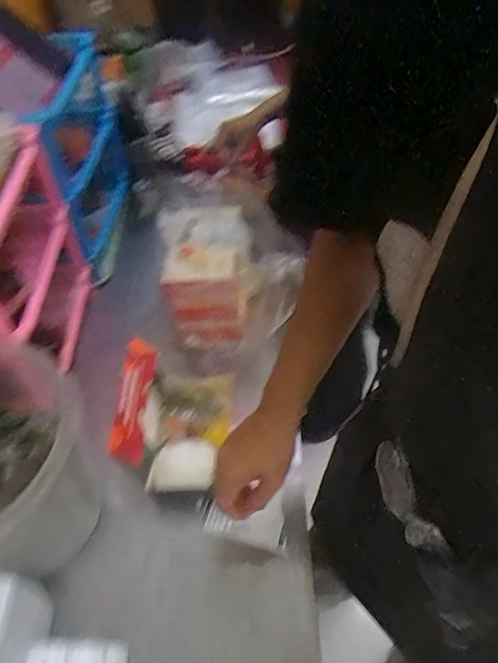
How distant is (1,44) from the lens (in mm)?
758

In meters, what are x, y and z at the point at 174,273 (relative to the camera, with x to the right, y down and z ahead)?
(-0.114, -0.088, 0.729)

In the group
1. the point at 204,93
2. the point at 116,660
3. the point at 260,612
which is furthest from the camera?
the point at 204,93

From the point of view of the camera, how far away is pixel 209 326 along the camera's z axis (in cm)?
76.1

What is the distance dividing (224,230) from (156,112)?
21.69 inches

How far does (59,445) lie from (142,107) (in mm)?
865

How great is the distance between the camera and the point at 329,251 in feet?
1.587

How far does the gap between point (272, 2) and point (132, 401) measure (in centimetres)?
138.3

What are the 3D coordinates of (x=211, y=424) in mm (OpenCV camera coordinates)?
(-56, 140, 720)

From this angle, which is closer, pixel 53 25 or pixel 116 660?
pixel 116 660

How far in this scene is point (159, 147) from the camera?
1.131 m

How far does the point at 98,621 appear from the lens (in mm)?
555

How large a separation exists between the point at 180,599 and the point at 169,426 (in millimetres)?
223

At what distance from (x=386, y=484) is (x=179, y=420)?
370mm

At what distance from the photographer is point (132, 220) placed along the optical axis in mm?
968

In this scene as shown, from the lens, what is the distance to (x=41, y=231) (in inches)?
31.85

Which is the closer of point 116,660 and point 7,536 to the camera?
point 7,536

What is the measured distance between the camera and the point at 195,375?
32.48 inches

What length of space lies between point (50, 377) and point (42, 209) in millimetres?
279

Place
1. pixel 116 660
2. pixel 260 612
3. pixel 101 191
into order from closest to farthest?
pixel 116 660 < pixel 260 612 < pixel 101 191

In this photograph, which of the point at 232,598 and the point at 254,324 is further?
the point at 254,324

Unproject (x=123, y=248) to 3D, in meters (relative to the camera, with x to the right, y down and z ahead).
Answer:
(-0.252, -0.167, 0.963)

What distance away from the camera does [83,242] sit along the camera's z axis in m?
0.883
